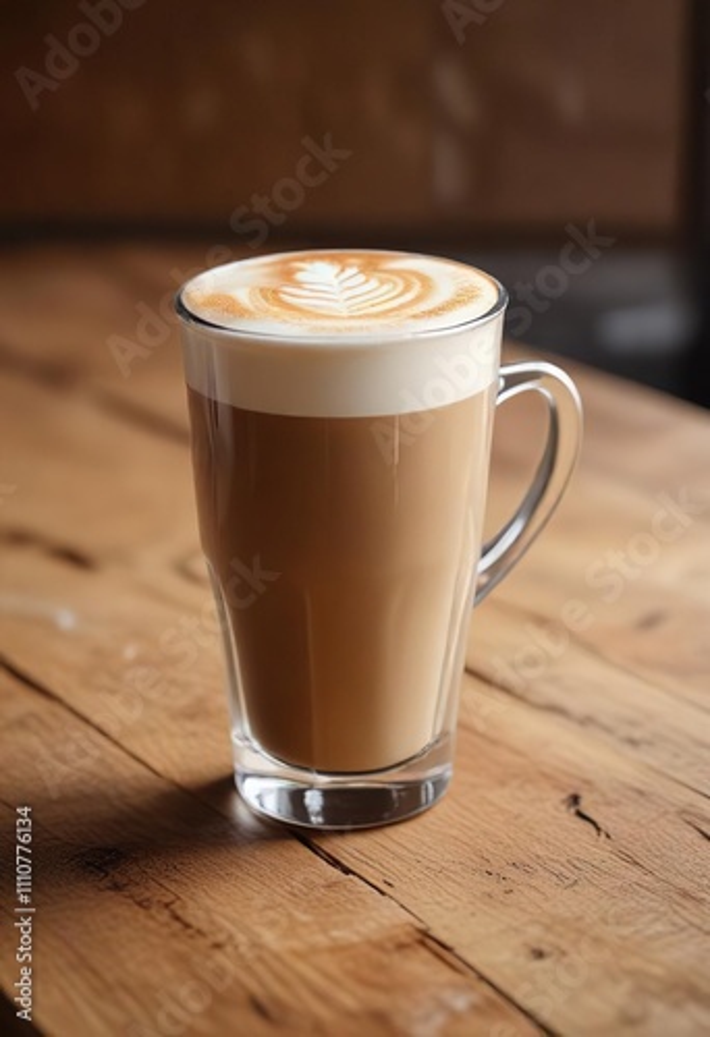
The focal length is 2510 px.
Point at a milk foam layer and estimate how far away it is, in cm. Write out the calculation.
Pixel: (343, 334)
Opposite edges: (185, 334), (501, 326)
Size in the image = √((501 − 185)² + (334 − 326)²) = 316 px
Physical size ≈ 7.9 cm
Depth = focal length × physical size / size in the image = 2510 × 7.9 / 316 = 62.8 cm
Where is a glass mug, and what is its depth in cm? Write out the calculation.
Pixel: (351, 521)
Opposite edges: (347, 824), (356, 251)
Size in the image = √((356 − 347)² + (824 − 251)²) = 573 px
Physical size ≈ 14.8 cm
Depth = focal length × physical size / size in the image = 2510 × 14.8 / 573 = 64.8 cm
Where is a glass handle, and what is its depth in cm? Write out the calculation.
Pixel: (544, 471)
Opposite edges: (476, 604), (559, 368)
Size in the image = √((559 − 476)² + (604 − 368)²) = 250 px
Physical size ≈ 6.9 cm
Depth = focal length × physical size / size in the image = 2510 × 6.9 / 250 = 69.3 cm
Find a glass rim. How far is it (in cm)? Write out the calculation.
Pixel: (335, 332)
Opposite edges: (177, 312), (505, 307)
Size in the image = √((505 − 177)² + (312 − 307)²) = 328 px
Physical size ≈ 8.3 cm
Depth = focal length × physical size / size in the image = 2510 × 8.3 / 328 = 63.5 cm
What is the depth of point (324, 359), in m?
0.617
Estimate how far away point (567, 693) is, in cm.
72.9
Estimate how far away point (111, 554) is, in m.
0.826
